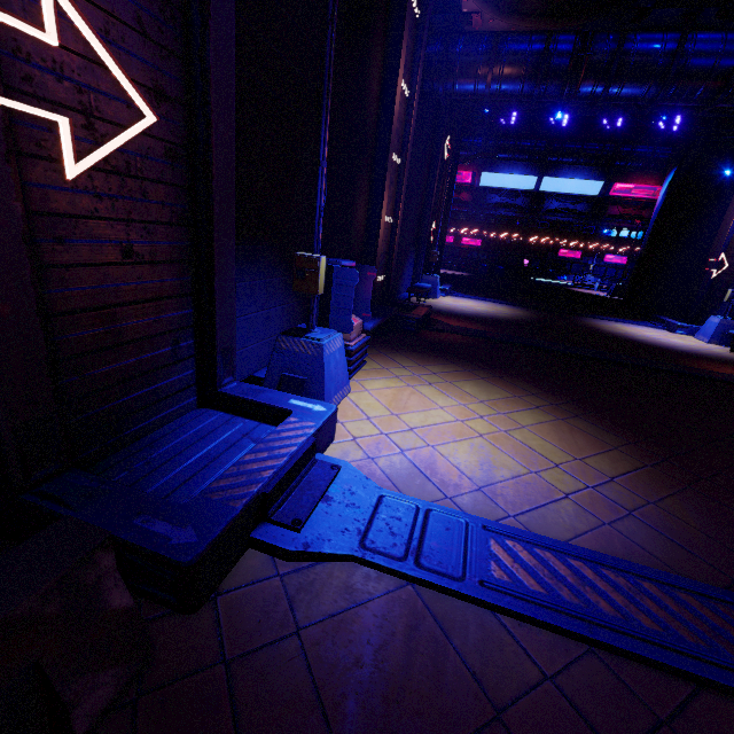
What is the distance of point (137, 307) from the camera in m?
3.43

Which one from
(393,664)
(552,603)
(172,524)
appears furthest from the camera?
(552,603)

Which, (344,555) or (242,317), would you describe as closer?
(344,555)

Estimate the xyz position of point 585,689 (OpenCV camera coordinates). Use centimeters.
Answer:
(133, 197, 224)

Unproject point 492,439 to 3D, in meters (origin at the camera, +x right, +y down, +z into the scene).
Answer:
(1.73, 1.00, 5.06)

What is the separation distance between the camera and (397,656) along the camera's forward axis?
229cm

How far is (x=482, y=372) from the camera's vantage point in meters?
7.78

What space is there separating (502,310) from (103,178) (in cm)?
1569

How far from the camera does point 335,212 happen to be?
7.80m

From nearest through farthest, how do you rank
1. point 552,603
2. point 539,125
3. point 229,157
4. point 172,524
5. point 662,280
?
point 172,524 < point 552,603 < point 229,157 < point 662,280 < point 539,125

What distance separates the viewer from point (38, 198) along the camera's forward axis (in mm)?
2518

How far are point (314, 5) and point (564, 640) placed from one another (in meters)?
8.18

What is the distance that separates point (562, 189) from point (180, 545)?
37.2 metres

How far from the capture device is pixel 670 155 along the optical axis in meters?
27.7

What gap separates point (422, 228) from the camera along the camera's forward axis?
1752 centimetres

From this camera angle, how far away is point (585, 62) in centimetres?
1095

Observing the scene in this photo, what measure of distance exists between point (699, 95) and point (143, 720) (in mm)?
17213

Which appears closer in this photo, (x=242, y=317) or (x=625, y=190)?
(x=242, y=317)

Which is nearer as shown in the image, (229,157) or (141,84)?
(141,84)

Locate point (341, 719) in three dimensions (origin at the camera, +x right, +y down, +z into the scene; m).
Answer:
(-0.14, 1.89, 1.97)

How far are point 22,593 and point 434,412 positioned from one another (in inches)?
190

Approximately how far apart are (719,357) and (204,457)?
15.9 meters

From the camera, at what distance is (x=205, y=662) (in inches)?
84.4
